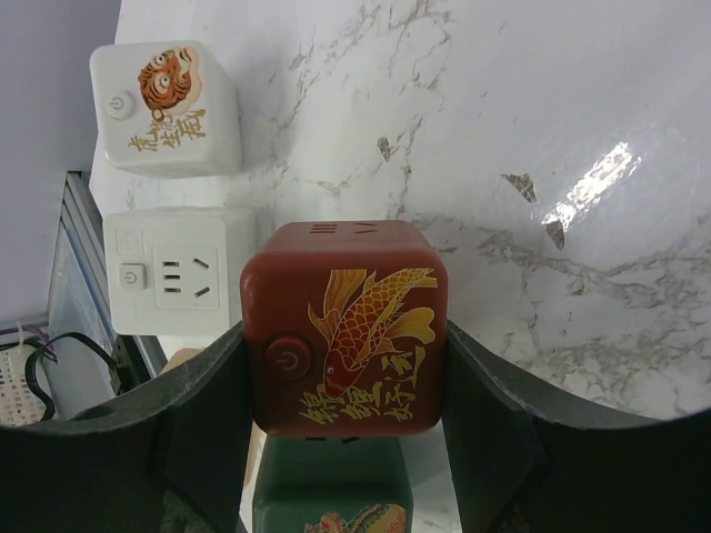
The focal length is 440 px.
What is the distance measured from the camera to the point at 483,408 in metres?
0.08

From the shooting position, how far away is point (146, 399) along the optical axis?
0.269 ft

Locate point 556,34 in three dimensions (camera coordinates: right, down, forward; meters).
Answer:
(0.063, -0.073, 0.135)

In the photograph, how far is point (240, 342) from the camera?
118 mm

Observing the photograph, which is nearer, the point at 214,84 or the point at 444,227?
the point at 444,227

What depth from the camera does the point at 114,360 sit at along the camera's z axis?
435mm

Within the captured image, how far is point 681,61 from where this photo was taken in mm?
115

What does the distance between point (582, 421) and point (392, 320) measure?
0.06m

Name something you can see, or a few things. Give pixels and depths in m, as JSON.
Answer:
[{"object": "red cube", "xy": [346, 340], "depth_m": 0.117}, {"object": "green cube", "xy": [333, 505], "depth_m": 0.147}]

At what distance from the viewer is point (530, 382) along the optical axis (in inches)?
3.52

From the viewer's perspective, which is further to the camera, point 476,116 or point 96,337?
point 96,337

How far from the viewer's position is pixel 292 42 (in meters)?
0.22

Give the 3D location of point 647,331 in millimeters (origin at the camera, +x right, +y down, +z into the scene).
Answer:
(88, 19, 128)

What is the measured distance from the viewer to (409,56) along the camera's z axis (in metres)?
0.17

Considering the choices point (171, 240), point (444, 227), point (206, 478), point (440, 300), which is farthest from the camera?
point (171, 240)

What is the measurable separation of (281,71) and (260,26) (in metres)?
0.03

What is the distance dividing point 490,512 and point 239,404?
0.06m

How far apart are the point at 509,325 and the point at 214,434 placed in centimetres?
11.1
